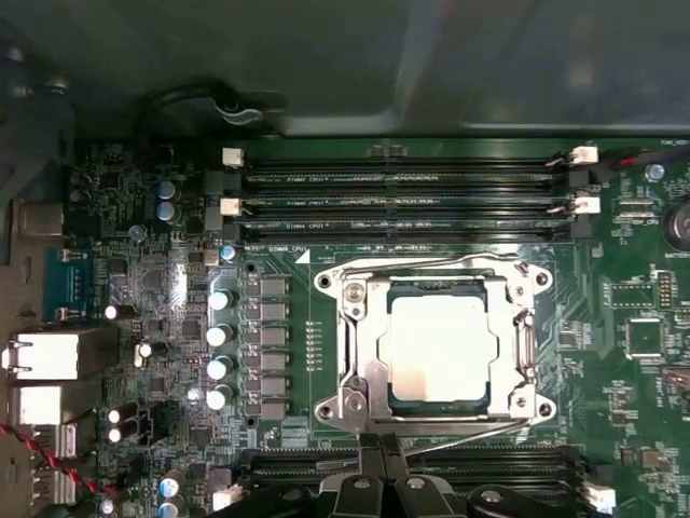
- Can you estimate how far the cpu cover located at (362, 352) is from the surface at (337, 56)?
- 4.4 inches
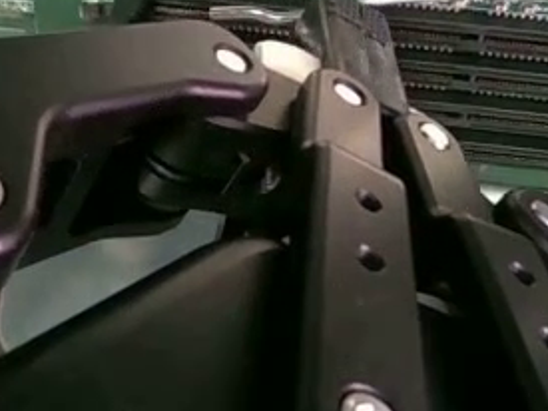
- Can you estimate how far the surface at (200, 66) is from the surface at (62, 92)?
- 0.9 inches
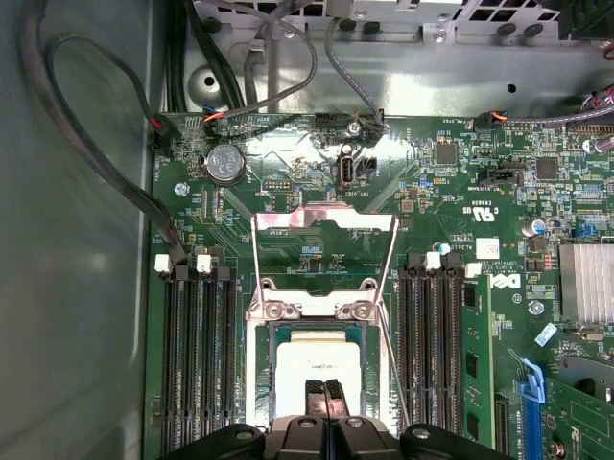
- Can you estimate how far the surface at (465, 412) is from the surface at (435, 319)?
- 1.9 inches
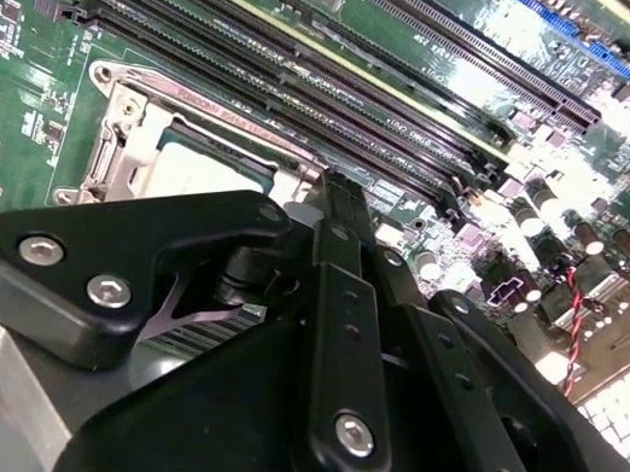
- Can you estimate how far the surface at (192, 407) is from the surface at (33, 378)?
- 0.9 inches
